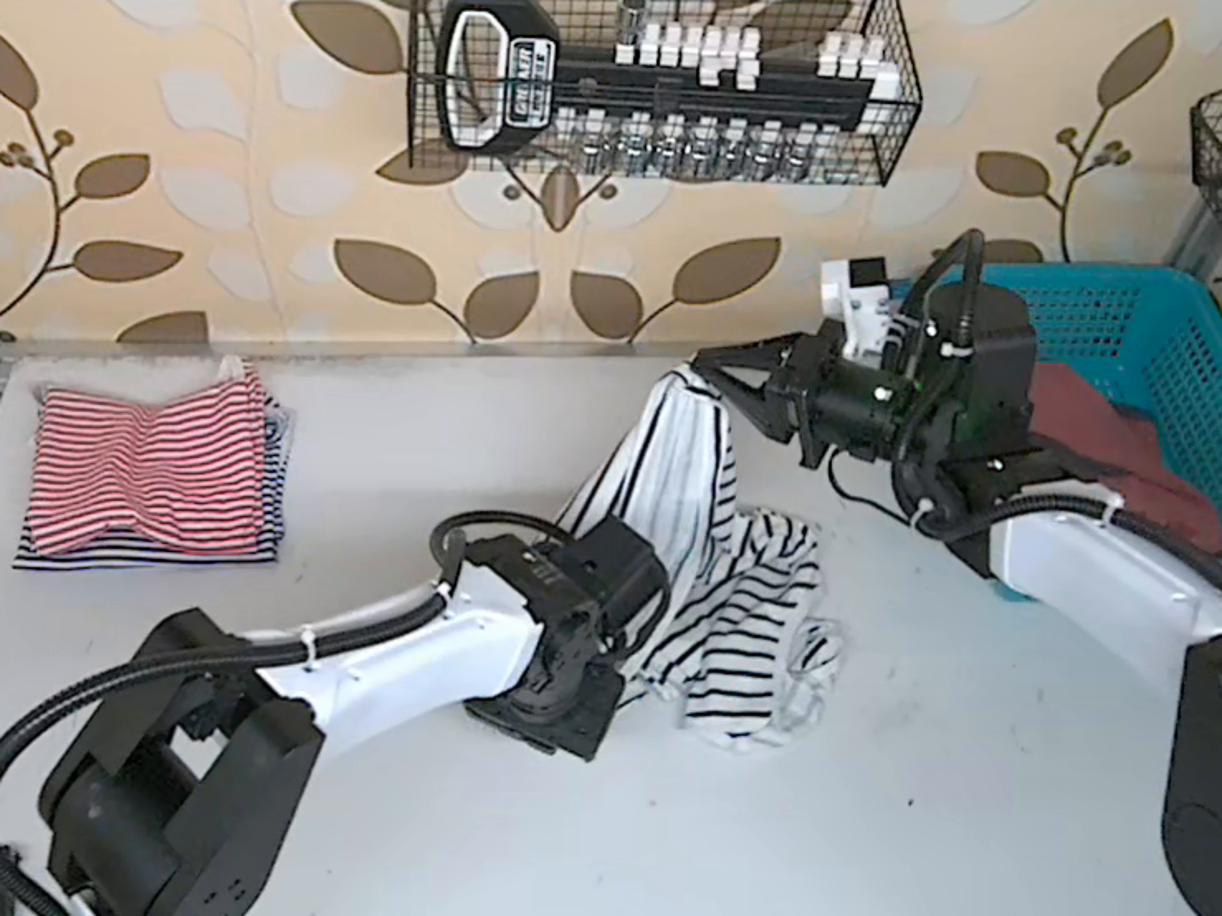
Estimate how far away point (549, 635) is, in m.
0.658
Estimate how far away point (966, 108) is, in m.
1.052
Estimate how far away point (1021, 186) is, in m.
1.111
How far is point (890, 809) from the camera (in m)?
0.931
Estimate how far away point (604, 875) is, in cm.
89.6
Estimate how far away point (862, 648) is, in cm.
101.3
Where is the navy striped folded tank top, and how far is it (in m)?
(280, 420), 1.160 m
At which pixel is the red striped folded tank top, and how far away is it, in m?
(192, 475), 1.098 m
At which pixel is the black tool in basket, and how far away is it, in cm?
(503, 73), 85.0 cm
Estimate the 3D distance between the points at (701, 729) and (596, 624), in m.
0.293
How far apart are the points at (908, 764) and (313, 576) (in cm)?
51.3
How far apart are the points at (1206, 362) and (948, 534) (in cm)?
56.7
